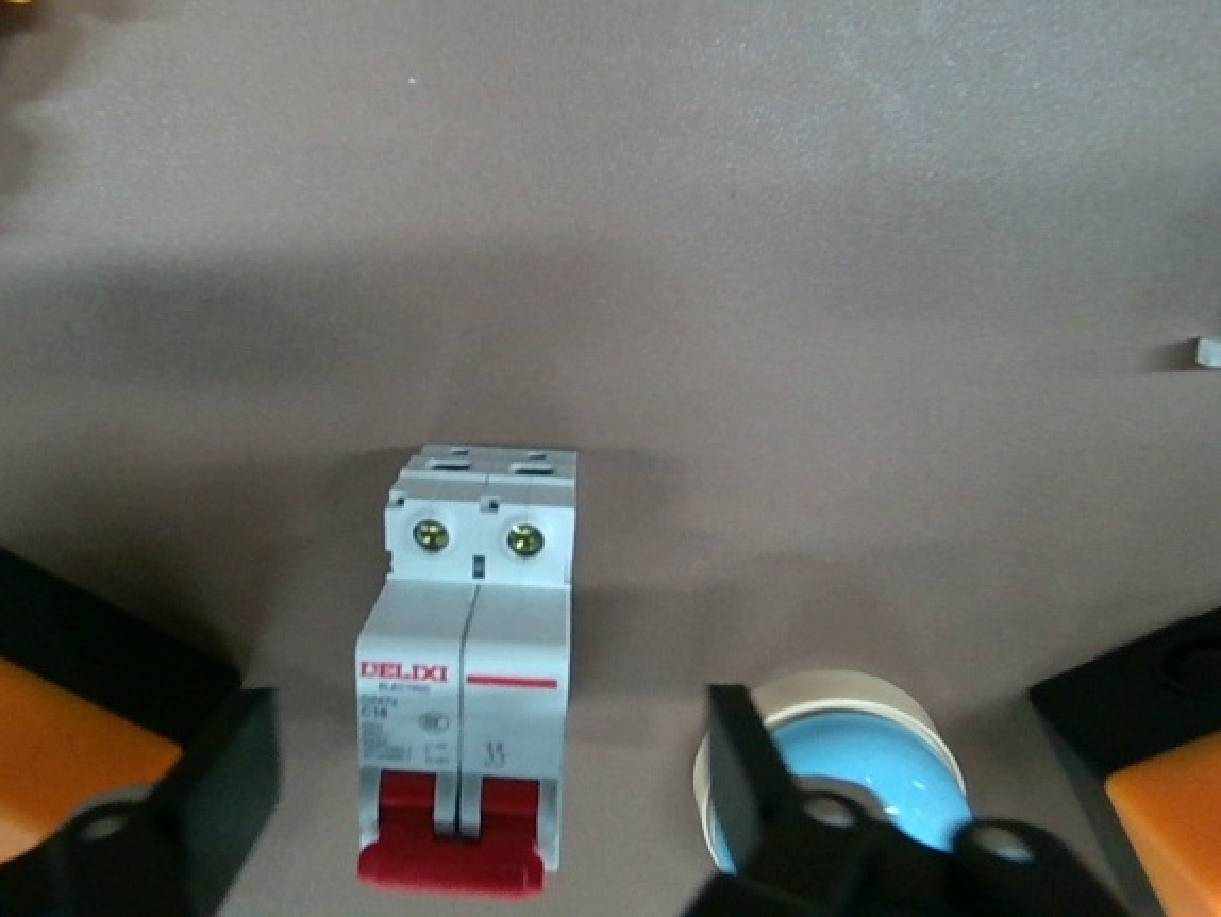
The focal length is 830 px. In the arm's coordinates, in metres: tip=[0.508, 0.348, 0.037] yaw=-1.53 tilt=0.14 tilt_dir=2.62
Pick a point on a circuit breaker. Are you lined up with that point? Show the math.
Circuit breaker: pixel (473, 662)
Going straight down, the gripper lands at: (491, 709)
Gap right in the picture: about 0.001 m
Gap up in the picture: about 0.025 m
Picture right, in the arm's axes = (cos(yaw), sin(yaw)) = (cos(-1.53), sin(-1.53)) = (0.041, -0.999)
Picture up, in the arm's axes = (-sin(yaw), cos(yaw)) = (0.999, 0.041)
Move = gap right * picture right + gap up * picture up = 0.001 * (0.041, -0.999) + 0.025 * (0.999, 0.041) = (0.025, 0.000) m
Target = tip + move = (0.508, 0.348) + (0.025, 0.000) = (0.533, 0.348) m
Length of the move = sqrt(0.025^2 + 0.000^2) = 0.025 m
Lined up (within 0.02 m)? 0.025 >= 0.02, so no
